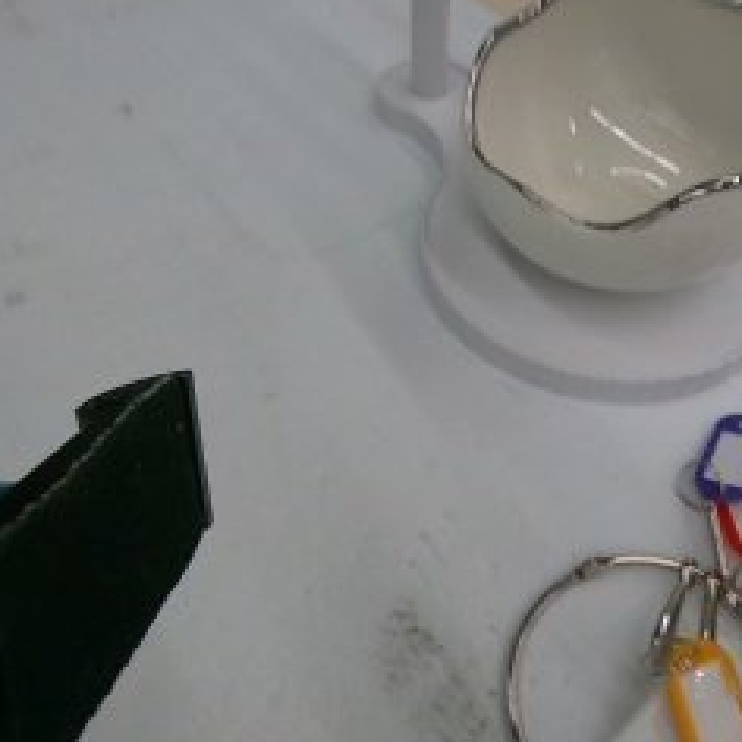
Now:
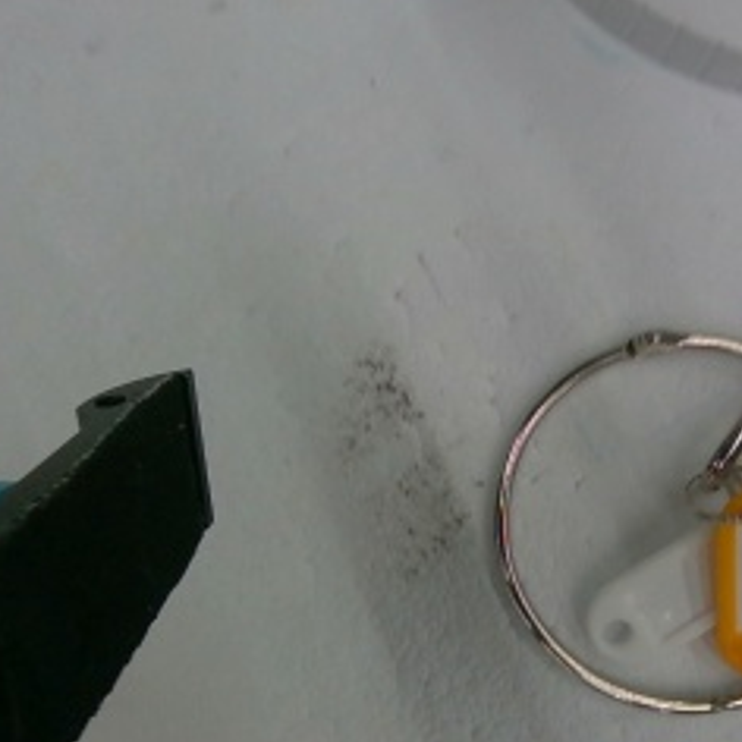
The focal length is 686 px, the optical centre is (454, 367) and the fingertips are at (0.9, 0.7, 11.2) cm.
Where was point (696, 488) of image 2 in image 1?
[647, 664]
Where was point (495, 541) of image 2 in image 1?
[512, 735]
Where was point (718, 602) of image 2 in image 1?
out of view
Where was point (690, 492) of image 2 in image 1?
[644, 668]
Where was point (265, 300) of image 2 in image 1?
[318, 581]
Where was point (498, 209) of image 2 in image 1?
[470, 495]
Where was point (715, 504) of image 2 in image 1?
[661, 668]
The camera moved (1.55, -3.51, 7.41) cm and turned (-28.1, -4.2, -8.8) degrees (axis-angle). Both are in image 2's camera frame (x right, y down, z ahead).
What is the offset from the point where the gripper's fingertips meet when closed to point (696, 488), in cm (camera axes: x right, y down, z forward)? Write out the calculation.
In image 1: (647, 664)
Lens distortion: small
Without the rotation = (647, 664) rotated by (28.1, 4.2, 8.8) degrees = (663, 342)
Shift in y = 342 − 488 = -146 px
Pixels from centre = 342 − 367 = -25 px
Depth = (focal length × move down − pixels from centre × move ahead) / shift = (686 × (-3.51) − (-25) × 7.41) / (-146) = (-2407.86 − (-185.25)) / (-146) = -2222.61 / (-146) = 15.2 cm
Right of the camera = (x − centre x) × depth / focal length = (696 − 454) × 15.2 / 686 = 5.4 cm
Down from the camera = (y − centre y) × depth / focal length = (488 − 367) × 15.2 / 686 = 2.7 cm
From the fingertips = (right, down, depth) − fingertips = (5.4, 2.7, 15.2) − (0.9, 0.7, 11.2) = (4.5, 2.0, 4.0) cm
Between the fingers? no
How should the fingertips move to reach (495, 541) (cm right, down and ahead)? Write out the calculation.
In image 1: (512, 735)
Lens distortion: small
Without the rotation = (512, 735) rotated by (28.1, 4.2, 8.8) degrees = (527, 378)
Shift in y = 378 − 541 = -163 px
Pixels from centre = 378 − 367 = 11 px
Depth = (focal length × move down − pixels from centre × move ahead) / shift = (686 × (-3.51) − 11 × 7.41) / (-163) = (-2407.86 − 81.51) / (-163) = -2489.37 / (-163) = 15.3 cm
Right of the camera = (x − centre x) × depth / focal length = (495 − 454) × 15.3 / 686 = 0.9 cm
Down from the camera = (y − centre y) × depth / focal length = (541 − 367) × 15.3 / 686 = 3.9 cm
From the fingertips = (right, down, depth) − fingertips = (0.9, 3.9, 15.3) − (0.9, 0.7, 11.2) = (0.0, 3.2, 4.1) cm
Between the fingers? no
